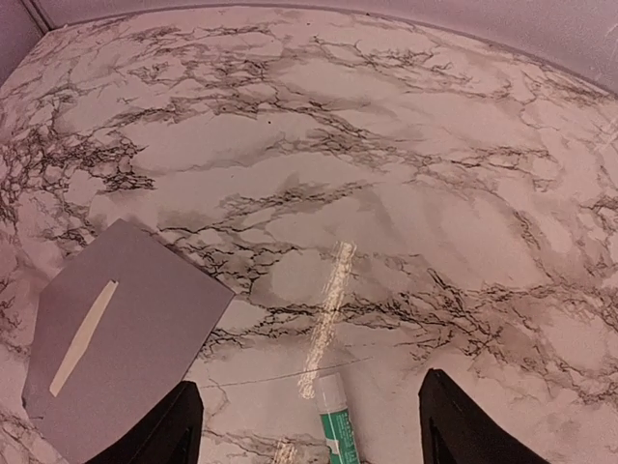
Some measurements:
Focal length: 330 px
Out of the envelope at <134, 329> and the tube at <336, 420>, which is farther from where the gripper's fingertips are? the envelope
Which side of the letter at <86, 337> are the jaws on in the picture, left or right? right
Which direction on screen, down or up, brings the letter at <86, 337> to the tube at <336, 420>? down
